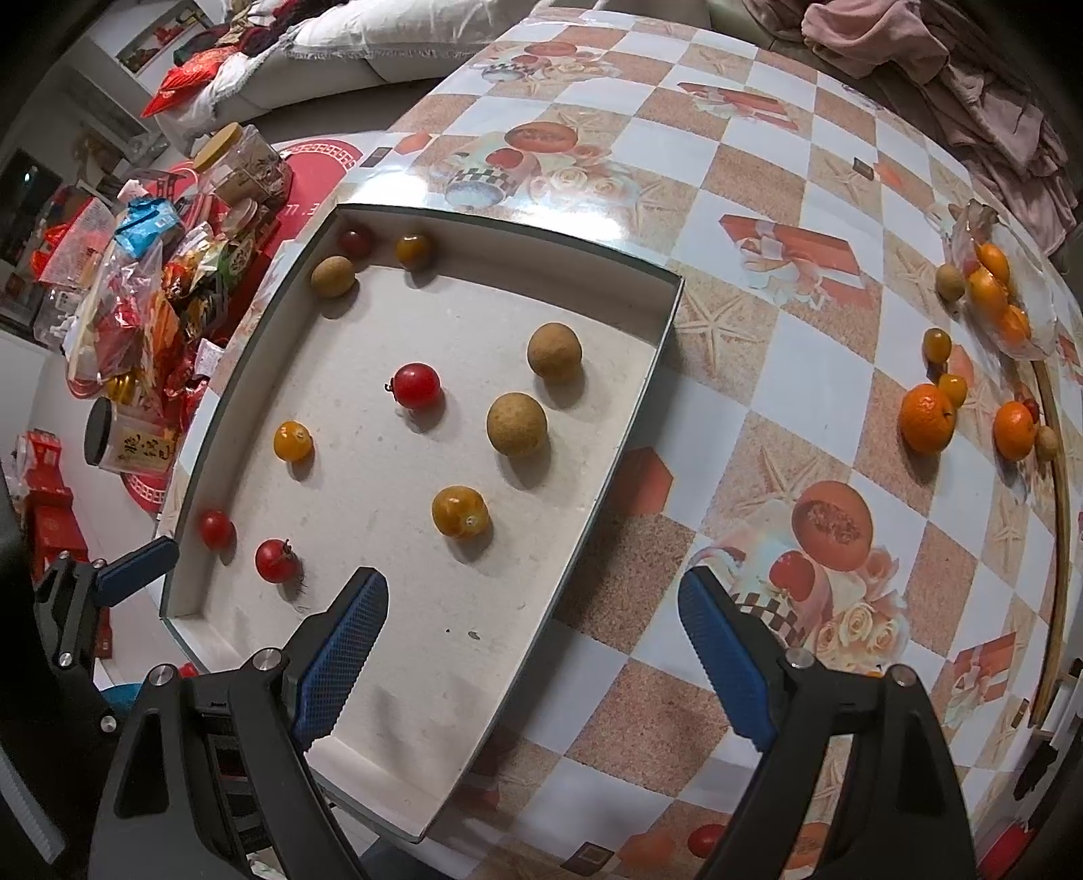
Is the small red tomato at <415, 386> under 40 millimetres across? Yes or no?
Yes.
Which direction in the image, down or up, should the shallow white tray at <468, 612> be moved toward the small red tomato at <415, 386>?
Up.
